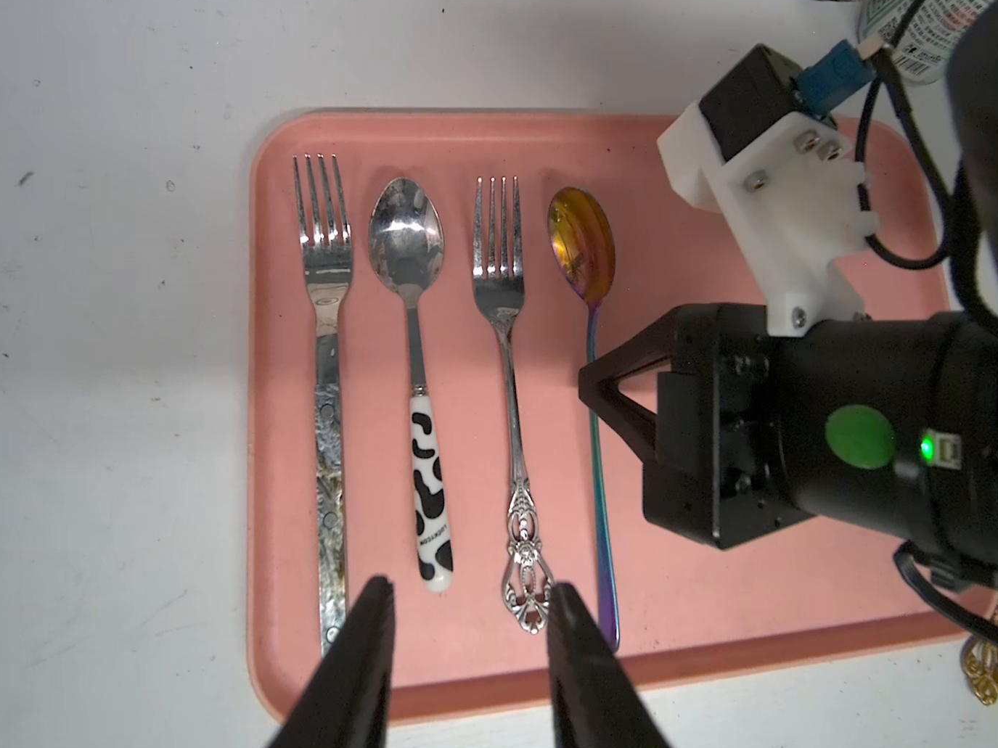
If the box drawn around the dark mottled handle seen at [329, 464] is expanded until it covers the iridescent metal spoon seen at [580, 247] too, which vertical edge of the box stays where it was, the right or left one? -> left
Would shifting the dark mottled handle seen at [329, 464] a little to the right in the picture bring it closer to the ornate silver fork seen at [500, 284] there? -> yes
From the camera's view, if the gripper moved a little leftward, would the space between it and the iridescent metal spoon seen at [580, 247] get smaller or larger? -> larger
Which side of the photo, bottom or top, should a crop start from so that the ornate silver fork seen at [500, 284] disappears before the black-and-white blotched handle seen at [430, 493]? -> top
